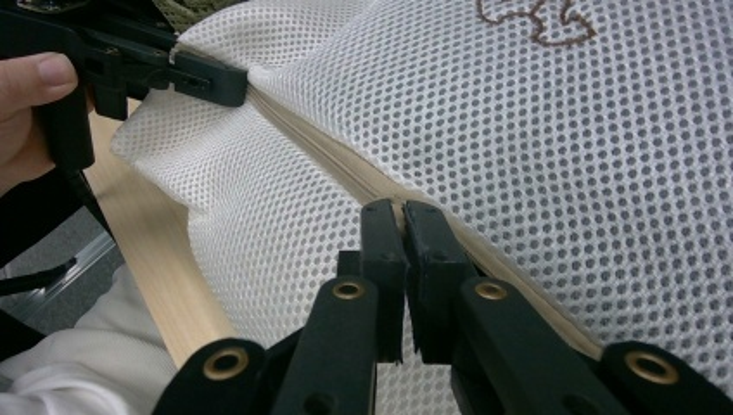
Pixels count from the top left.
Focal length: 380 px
how far apart the point at column 716, row 263 and the point at column 37, row 26
(Unit: millimetres) Reply in plain English.
It comes to 269mm.
The point at column 581, row 153 is how far from the tan tape @ column 329, row 163? (Unit: millimetres) Reply in plain English.
Straight line: 100mm.
Need depth of the point at column 37, row 26 from the camera. (Unit: millimetres) Reply in plain English.
It's roughly 175mm from the lens.
